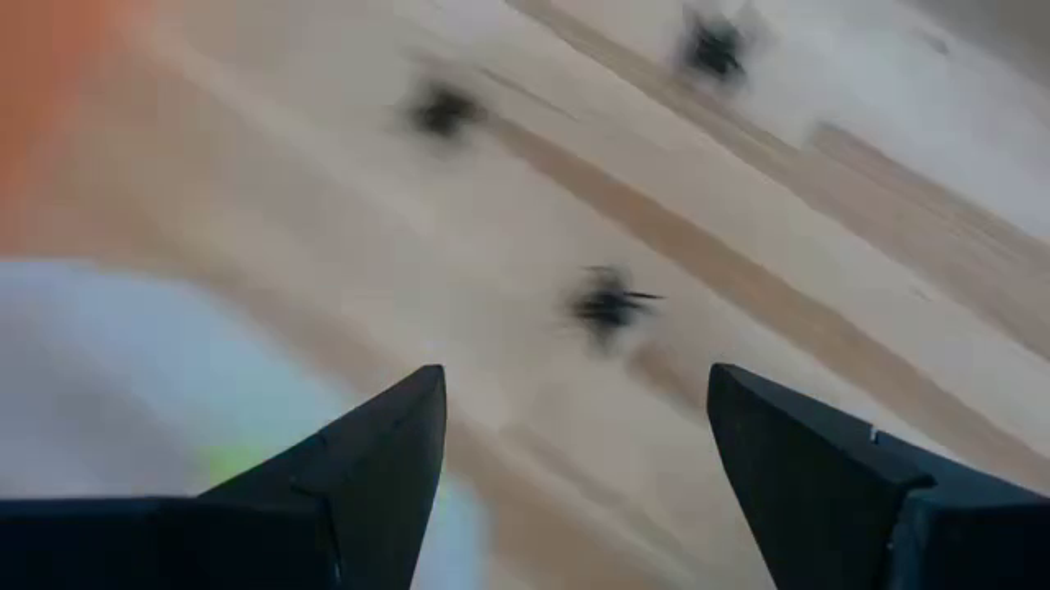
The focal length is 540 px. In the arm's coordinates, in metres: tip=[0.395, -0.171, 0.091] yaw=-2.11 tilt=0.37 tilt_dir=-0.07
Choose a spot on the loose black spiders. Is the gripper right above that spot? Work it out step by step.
Loose black spiders: at (611, 304)
Going straight down, the gripper lands at: (607, 335)
Gap right in the picture: about 0.002 m
Gap up in the picture: about 0.012 m
Picture right, in the arm's axes = (cos(yaw), sin(yaw)) = (cos(-2.11), sin(-2.11)) = (-0.513, -0.858)
Picture up, in the arm's axes = (-sin(yaw), cos(yaw)) = (0.858, -0.513)
Move = gap right * picture right + gap up * picture up = 0.002 * (-0.513, -0.858) + 0.012 * (0.858, -0.513) = (0.009, -0.008) m
Target = tip + move = (0.395, -0.171) + (0.009, -0.008) = (0.404, -0.179) m
Length of the move = sqrt(0.009^2 + (-0.008)^2) = 0.012 m
Lined up (within 0.02 m)? 0.012 < 0.02, so yes
